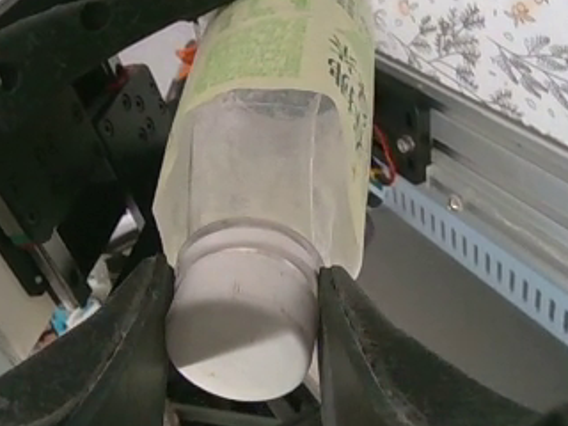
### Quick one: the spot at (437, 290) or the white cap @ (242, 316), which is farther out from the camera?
The spot at (437, 290), by depth.

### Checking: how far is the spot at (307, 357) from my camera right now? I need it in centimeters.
That's 13.3 cm.

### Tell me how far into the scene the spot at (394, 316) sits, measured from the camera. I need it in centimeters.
63.8 cm or so.

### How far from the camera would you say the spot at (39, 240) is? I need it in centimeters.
20.3 cm.

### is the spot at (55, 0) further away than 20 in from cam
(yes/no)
no

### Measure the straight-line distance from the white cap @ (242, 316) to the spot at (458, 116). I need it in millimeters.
I get 331 mm.

